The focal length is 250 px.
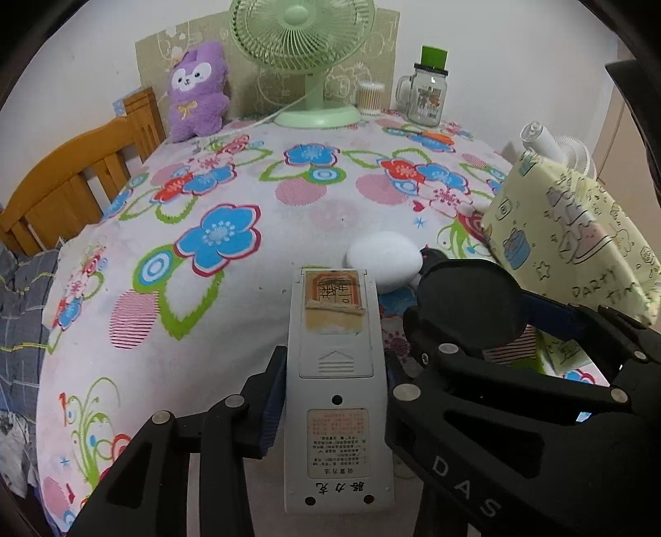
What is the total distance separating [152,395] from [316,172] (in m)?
0.272

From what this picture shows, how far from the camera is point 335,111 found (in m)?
0.389

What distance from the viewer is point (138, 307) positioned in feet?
0.525

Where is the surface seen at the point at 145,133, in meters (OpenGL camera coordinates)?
(-0.429, 0.354, -0.377)

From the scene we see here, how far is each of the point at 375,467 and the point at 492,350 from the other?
118mm

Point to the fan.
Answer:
(306, 53)

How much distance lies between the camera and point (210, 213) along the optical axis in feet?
0.747

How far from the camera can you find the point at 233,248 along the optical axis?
19.7 centimetres

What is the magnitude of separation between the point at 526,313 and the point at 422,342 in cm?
7.9

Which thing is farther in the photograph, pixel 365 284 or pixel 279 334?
pixel 279 334

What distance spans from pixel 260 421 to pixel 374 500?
0.188 feet

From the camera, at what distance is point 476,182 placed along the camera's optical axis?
0.945ft

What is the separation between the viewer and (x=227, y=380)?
13.4 cm

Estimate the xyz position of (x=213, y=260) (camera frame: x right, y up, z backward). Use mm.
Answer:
(-97, 23, -189)

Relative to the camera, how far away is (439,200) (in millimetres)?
250

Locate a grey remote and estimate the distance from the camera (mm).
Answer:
(336, 392), 99 mm

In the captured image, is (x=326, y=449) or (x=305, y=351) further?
(x=305, y=351)

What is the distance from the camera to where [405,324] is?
124mm

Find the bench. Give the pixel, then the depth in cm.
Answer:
(231, 331), 15.4 cm

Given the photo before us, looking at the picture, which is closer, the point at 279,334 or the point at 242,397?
the point at 242,397
